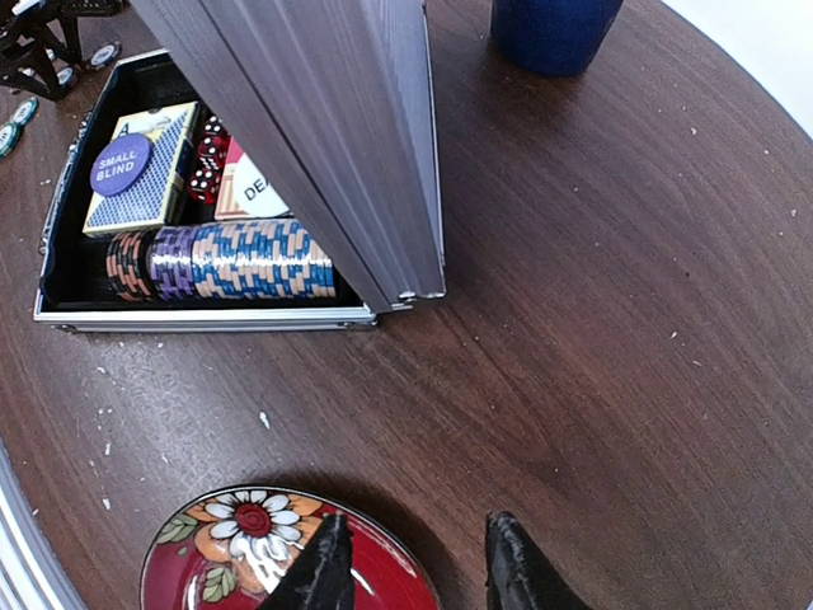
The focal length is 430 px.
[request] How far to the left or right of where the gripper is pointing is the red floral bowl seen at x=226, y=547? Round it. Say it as you would aloud.
[reply] Nine centimetres to the left.
[request] What's the along-axis gap between the gripper tips and the red floral bowl? Round it. Say it as you would aloud.
[reply] Five centimetres.
[request] Say the depth of the dark blue mug. Round it. Say it as you would aloud.
[reply] Twenty-four centimetres.
[request] For the fingertips to meet the blue-and-cream card deck box seen at x=147, y=203, what sideways, vertical and forward/back shift is required? Round it. Say it as you would aloud.
[reply] Fifteen centimetres to the left, five centimetres up and fifteen centimetres forward.
[request] Estimate the vertical offset, in the gripper frame, from the end-effector axis to the dark blue mug. Round it. Say it as you would aloud.
[reply] Fifteen centimetres up.
[request] Looking at this frame, should the TCP go left to align with the dark blue mug? (Y/N)
[reply] N.
